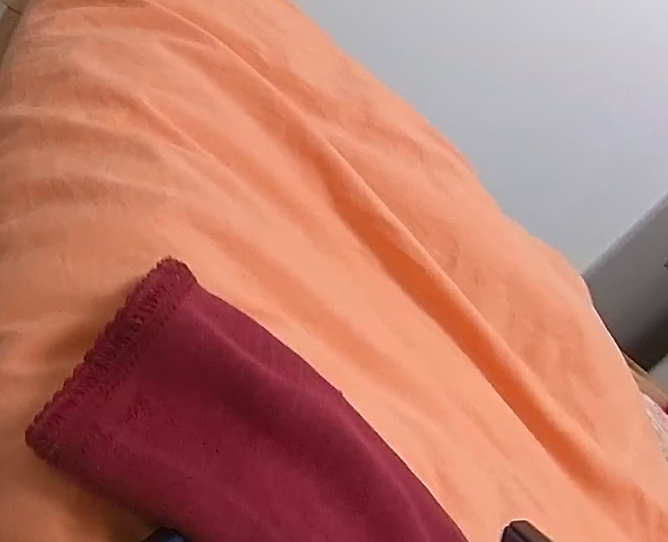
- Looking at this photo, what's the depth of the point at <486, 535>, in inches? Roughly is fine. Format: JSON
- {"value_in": 11}
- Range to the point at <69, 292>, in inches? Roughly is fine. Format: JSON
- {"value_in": 8}
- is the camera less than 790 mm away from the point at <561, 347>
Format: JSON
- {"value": true}
